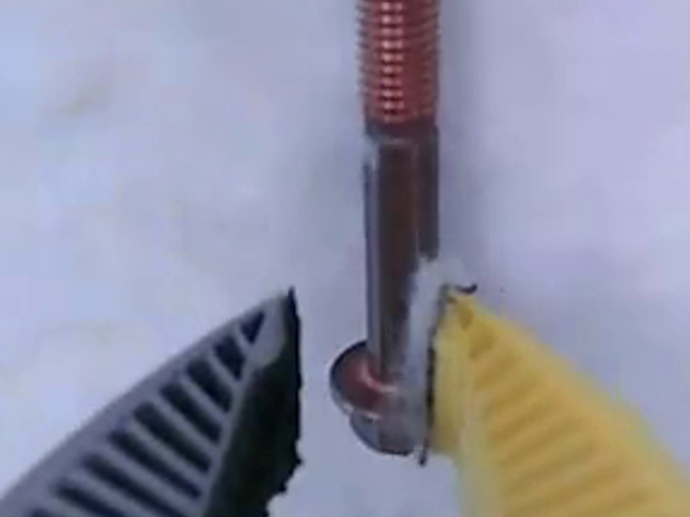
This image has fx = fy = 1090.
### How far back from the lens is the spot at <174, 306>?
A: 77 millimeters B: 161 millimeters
B

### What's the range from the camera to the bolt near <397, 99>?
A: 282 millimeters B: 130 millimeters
B

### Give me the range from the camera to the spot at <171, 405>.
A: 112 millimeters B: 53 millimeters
A

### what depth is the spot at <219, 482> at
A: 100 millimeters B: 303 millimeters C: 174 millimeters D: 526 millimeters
A

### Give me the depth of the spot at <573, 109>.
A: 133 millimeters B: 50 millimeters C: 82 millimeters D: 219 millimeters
A

